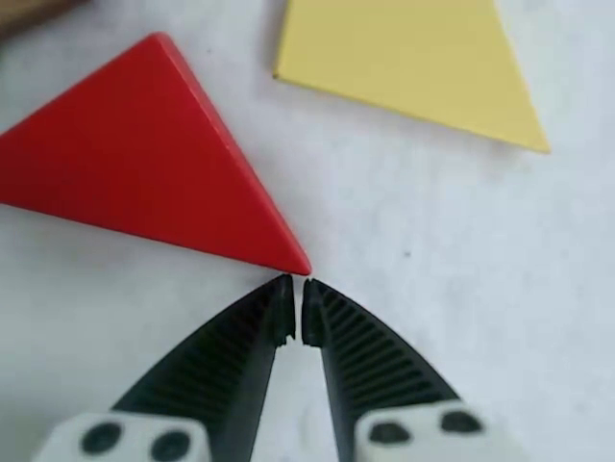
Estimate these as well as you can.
Query: Given the point at 405,427 and the point at 577,239, return the one farther from the camera. Answer in a sentence.
Result: I think the point at 577,239.
Query: Given the point at 398,280 and the red triangle @ 145,163, return the one farther from the camera. Answer in a sentence.
Result: I think the point at 398,280.
Query: Given the point at 193,194 and the point at 442,287, return the one farther from the camera. Answer in a sentence.
Result: I think the point at 442,287.
Query: The point at 127,45 is how far from the camera? A rough figure will do. Tell me briefly.
Result: About 104 mm from the camera.
